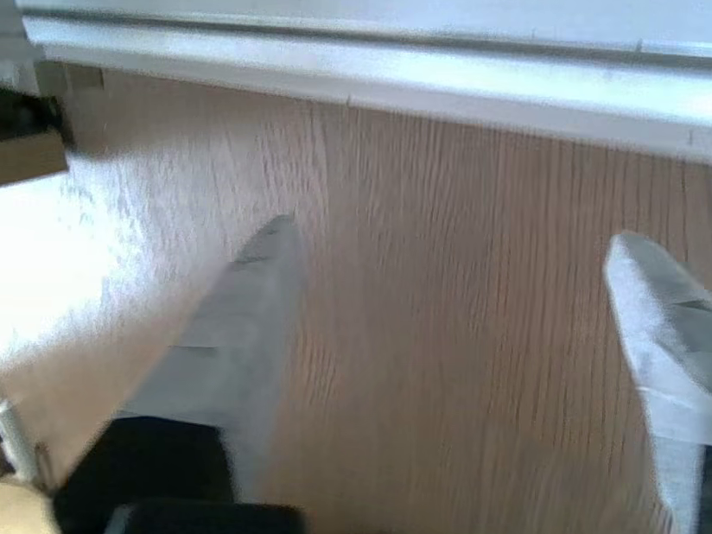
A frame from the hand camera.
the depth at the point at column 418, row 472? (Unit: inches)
18.0 in

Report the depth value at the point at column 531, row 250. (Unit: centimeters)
31.6 cm

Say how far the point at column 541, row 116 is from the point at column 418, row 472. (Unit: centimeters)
33.4 cm

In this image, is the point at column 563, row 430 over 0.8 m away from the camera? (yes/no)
no

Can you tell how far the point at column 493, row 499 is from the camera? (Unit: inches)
16.2 in

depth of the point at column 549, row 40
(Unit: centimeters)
19.7 cm

